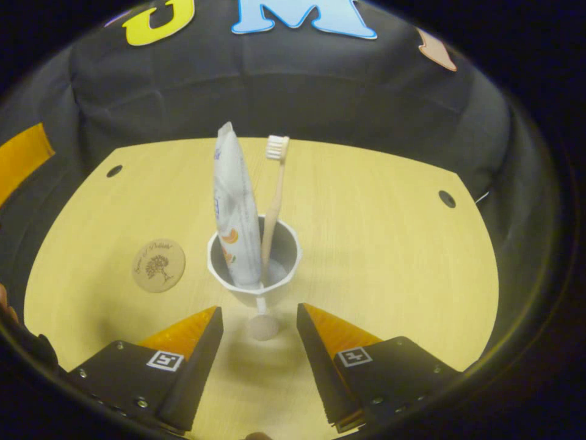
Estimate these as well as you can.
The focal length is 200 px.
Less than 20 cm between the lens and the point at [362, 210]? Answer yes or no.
No.
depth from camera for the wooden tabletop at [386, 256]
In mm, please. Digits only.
263
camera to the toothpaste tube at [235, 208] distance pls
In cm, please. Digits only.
13.1
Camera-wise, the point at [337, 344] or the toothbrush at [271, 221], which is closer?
point at [337, 344]
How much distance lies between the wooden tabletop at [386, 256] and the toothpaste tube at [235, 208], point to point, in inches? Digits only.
9.2
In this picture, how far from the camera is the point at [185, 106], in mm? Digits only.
452
